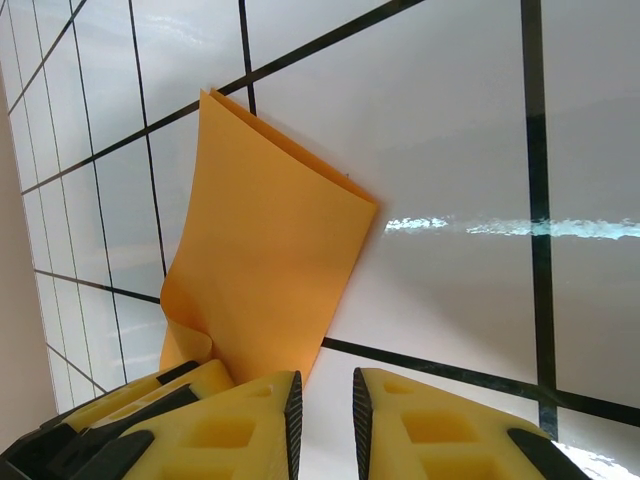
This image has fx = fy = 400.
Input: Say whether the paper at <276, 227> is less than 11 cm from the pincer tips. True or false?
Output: true
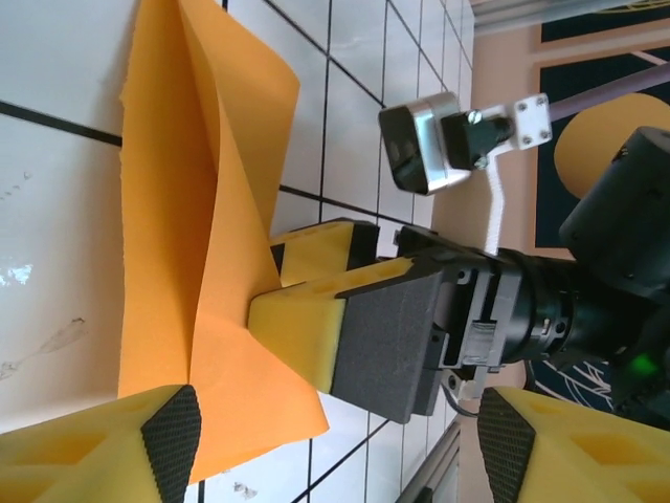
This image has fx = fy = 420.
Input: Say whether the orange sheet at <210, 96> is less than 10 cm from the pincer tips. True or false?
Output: false
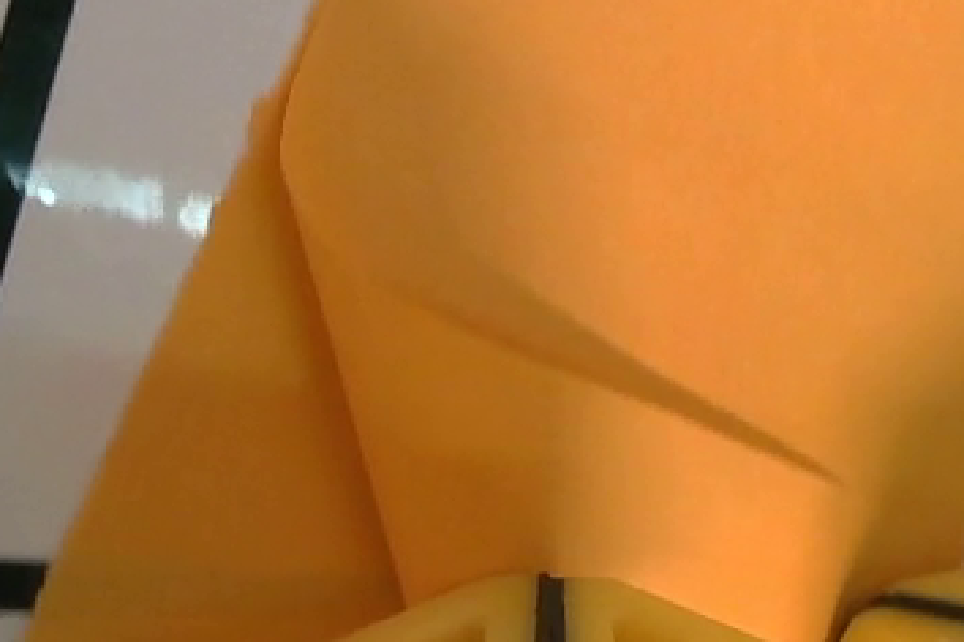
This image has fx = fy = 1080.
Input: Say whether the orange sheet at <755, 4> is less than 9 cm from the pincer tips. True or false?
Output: true
